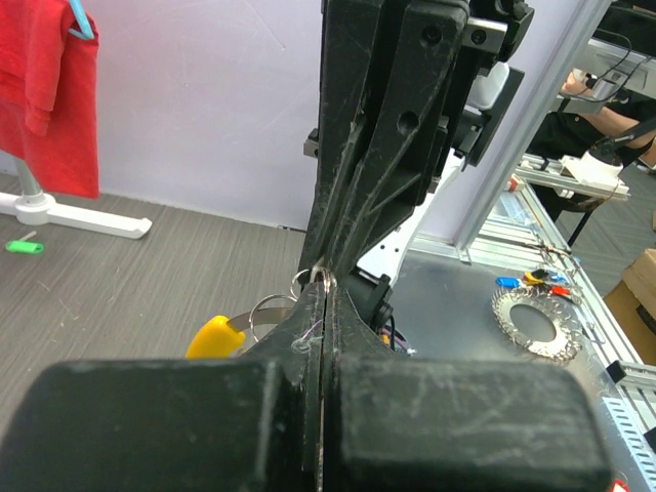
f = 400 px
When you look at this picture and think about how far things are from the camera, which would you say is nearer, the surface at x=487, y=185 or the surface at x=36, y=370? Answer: surface at x=36, y=370
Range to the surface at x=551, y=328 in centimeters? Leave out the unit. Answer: 71.8
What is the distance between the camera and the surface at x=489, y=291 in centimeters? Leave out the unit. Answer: 76.5
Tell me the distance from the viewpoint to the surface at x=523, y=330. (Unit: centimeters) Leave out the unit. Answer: 69.7
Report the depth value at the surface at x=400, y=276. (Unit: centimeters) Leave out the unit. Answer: 74.4
